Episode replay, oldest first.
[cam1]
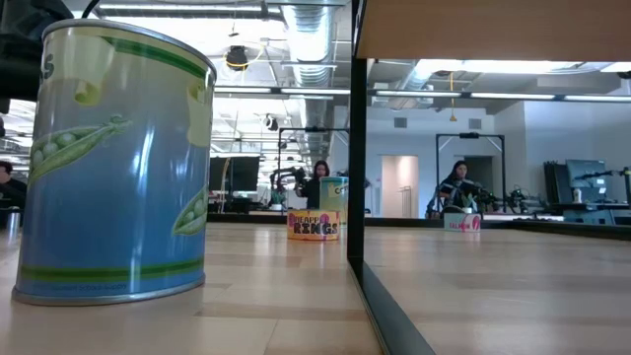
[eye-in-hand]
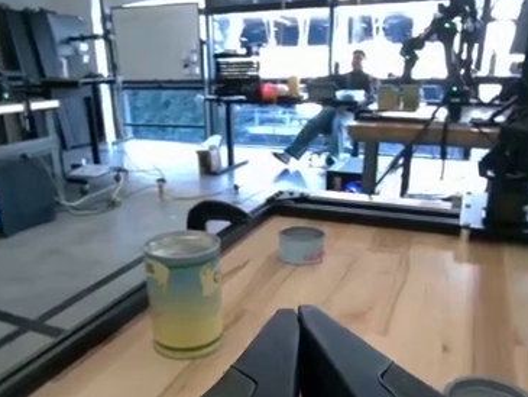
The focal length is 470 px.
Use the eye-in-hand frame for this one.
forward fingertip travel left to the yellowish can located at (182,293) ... 26.5 cm
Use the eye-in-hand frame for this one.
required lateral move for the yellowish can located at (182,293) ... Left
